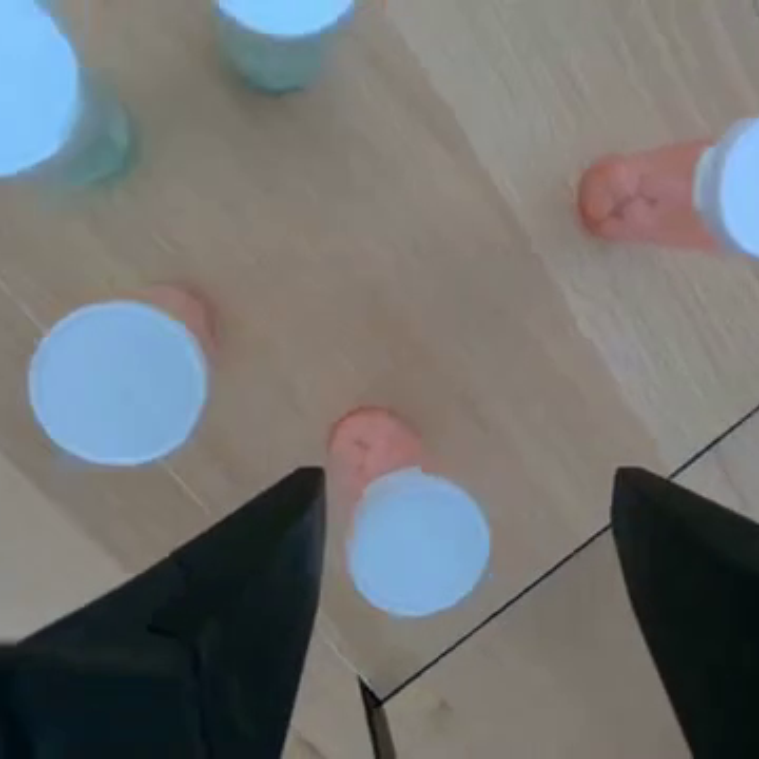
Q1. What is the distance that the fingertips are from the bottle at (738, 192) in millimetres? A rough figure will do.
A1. Roughly 73 mm.

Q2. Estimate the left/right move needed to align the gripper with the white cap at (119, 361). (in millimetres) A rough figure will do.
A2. Left 56 mm.

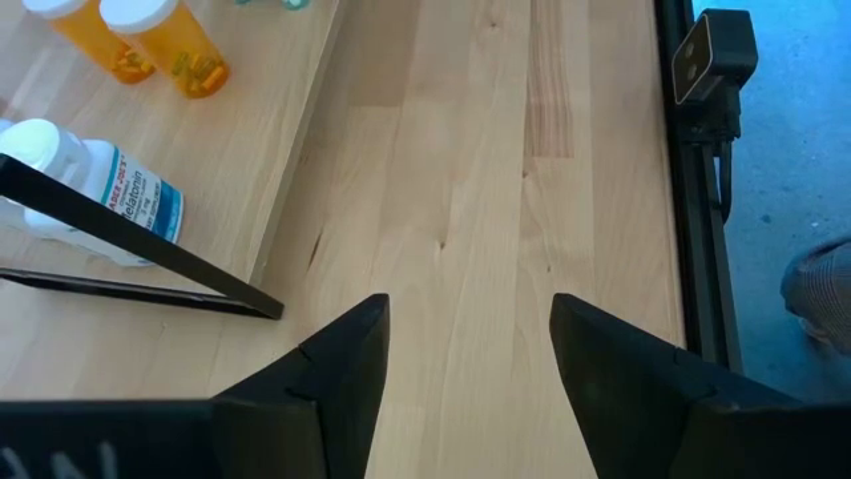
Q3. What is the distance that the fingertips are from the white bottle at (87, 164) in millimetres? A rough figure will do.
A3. Roughly 205 mm.

